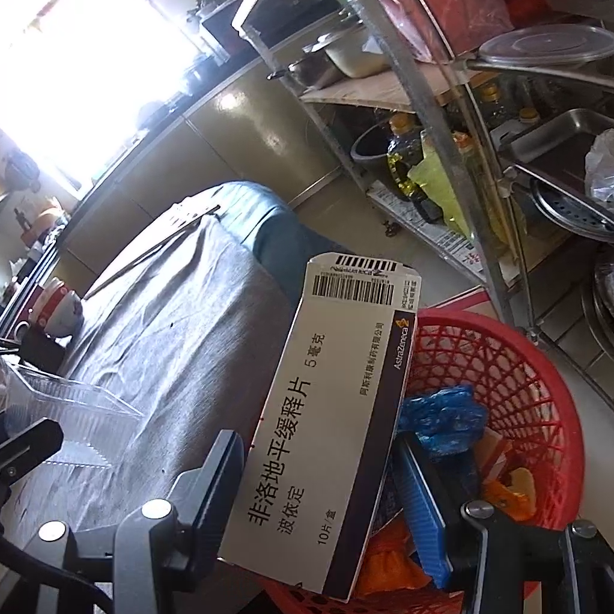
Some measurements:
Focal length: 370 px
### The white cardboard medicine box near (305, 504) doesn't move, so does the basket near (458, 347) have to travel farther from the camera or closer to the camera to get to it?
closer

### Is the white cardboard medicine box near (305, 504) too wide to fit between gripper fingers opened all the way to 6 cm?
no

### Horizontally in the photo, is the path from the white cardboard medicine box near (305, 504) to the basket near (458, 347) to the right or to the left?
right

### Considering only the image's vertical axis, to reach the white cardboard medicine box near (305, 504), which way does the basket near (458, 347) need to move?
down

